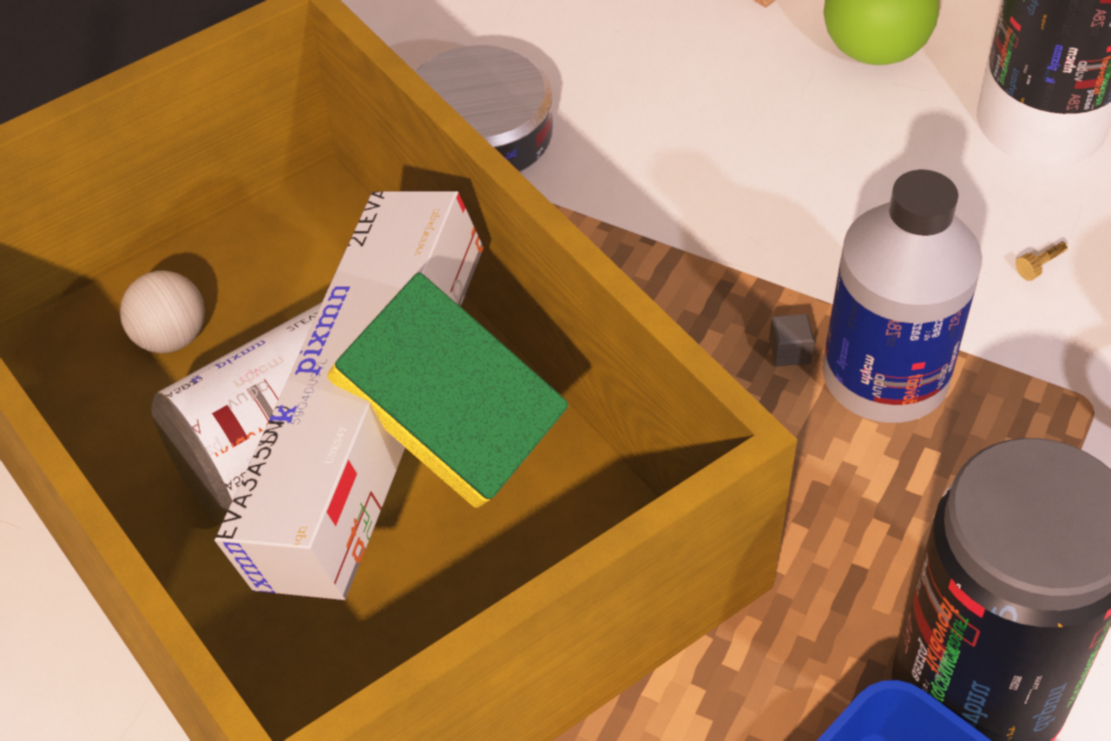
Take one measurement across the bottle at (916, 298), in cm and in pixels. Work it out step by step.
Physical span ≈ 6.4 cm
Opposite edges: (836, 278), (968, 312)
Span in pixels = √((968 − 836)² + (312 − 278)²) = 136 px
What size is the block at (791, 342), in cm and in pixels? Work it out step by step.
Physical span ≈ 2.6 cm
Opposite edges: (789, 315), (793, 364)
Span in pixels = √((793 − 789)² + (364 − 315)²) = 49 px
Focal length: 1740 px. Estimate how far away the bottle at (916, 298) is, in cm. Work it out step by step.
Distance = focal length × physical span / span in pixels = 1740 × 6.4 / 136 = 81.9 cm
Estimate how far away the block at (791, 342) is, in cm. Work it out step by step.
Distance = focal length × physical span / span in pixels = 1740 × 2.6 / 49 = 92.3 cm
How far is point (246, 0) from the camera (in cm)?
210.8
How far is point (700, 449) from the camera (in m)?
0.783
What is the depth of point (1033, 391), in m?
0.892
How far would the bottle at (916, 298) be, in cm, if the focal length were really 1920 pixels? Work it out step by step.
Distance = focal length × physical span / span in pixels = 1920 × 6.4 / 136 = 90.4 cm
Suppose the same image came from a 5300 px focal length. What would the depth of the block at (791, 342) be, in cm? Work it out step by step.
Distance = focal length × physical span / span in pixels = 5300 × 2.6 / 49 = 281.2 cm
